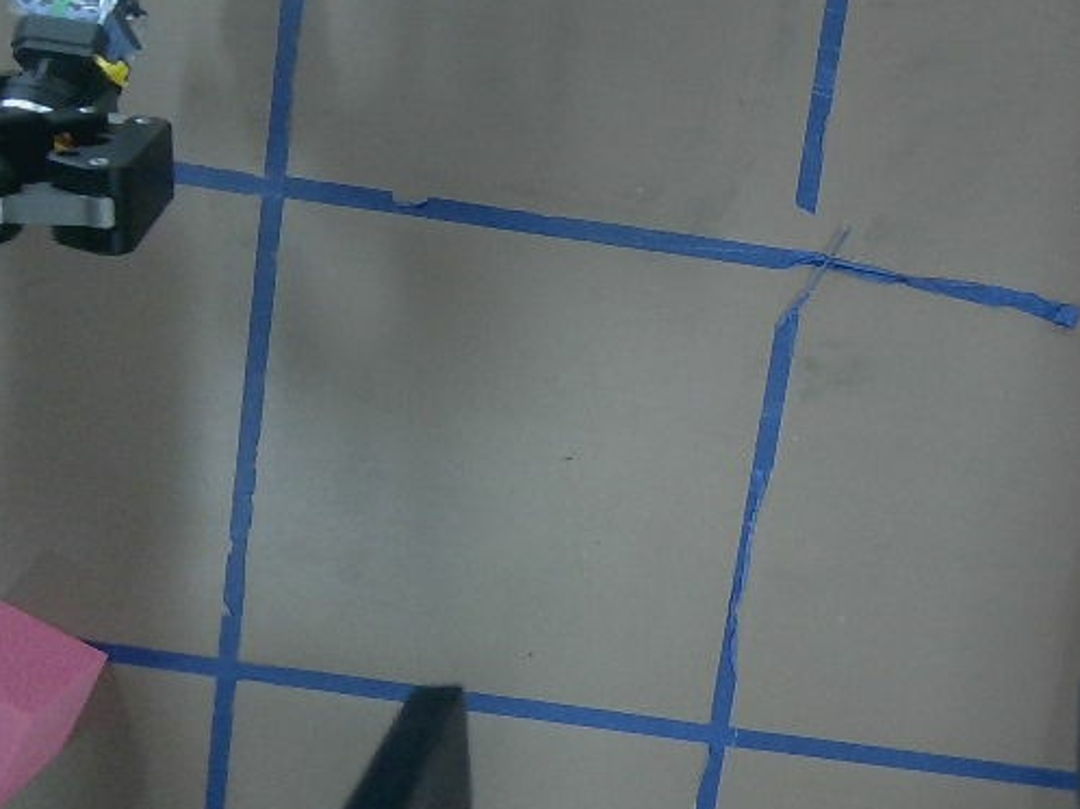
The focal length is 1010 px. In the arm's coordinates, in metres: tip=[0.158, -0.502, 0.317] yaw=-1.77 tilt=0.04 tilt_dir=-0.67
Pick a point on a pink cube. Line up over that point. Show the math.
Pink cube: at (44, 669)
Spot straight below the gripper: (712, 417)
Offset right in the image: about -0.310 m
Offset up in the image: about -0.106 m
Image right, in the arm's axes = (cos(yaw), sin(yaw)) = (cos(-1.77), sin(-1.77)) = (-0.198, -0.980)
Image up, in the arm's axes = (-sin(yaw), cos(yaw)) = (0.980, -0.198)
Move = offset right * image right + offset up * image up = -0.310 * (-0.198, -0.980) + (-0.106) * (0.980, -0.198) = (-0.042, 0.325) m
Target = tip + move = (0.158, -0.502) + (-0.042, 0.325) = (0.116, -0.177) m
Length of the move = sqrt((-0.042)^2 + 0.325^2) = 0.328 m
Lined up to begin with (within 0.02 m)? 0.328 >= 0.02, so no
